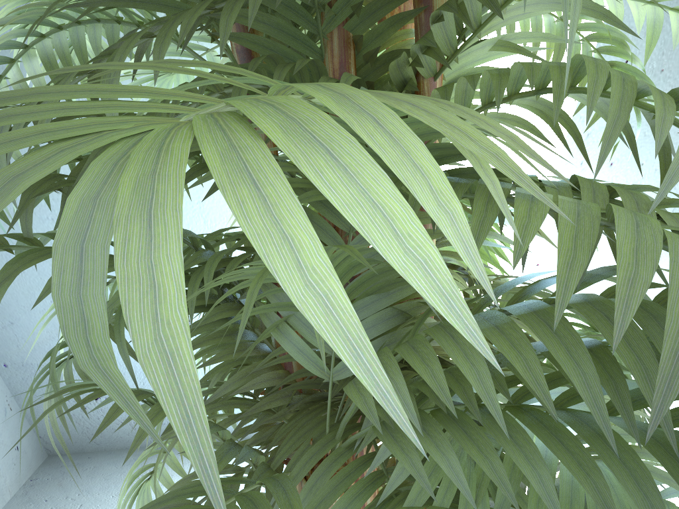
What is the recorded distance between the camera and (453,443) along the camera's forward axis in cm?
40

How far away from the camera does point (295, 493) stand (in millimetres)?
349

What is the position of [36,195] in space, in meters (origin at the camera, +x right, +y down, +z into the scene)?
(-0.22, -0.04, 0.42)

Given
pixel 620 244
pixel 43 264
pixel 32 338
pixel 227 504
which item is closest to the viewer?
pixel 620 244

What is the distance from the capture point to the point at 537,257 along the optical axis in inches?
76.2

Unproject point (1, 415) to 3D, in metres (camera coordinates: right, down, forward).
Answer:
(-1.16, 0.55, 2.02)

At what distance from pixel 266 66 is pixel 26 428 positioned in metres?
2.18

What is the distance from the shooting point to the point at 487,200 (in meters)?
0.30

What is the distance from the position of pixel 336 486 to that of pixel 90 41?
516mm

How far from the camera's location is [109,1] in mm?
468

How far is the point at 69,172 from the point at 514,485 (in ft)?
4.76

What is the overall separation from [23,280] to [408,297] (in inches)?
63.2

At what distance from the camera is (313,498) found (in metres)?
0.41

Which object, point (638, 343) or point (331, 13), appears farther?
point (331, 13)

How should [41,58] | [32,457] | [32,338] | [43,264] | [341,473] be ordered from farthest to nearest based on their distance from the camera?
[32,457]
[32,338]
[43,264]
[41,58]
[341,473]

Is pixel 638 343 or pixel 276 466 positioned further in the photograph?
pixel 276 466

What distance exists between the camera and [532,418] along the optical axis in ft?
1.03

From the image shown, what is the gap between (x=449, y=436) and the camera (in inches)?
15.7

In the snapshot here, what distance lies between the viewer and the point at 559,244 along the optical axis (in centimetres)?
25

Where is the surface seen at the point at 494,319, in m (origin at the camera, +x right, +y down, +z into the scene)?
(0.08, 0.03, 0.30)

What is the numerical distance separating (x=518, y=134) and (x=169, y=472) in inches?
68.4

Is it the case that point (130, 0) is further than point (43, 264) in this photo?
No

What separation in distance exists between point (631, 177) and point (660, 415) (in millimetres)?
1754
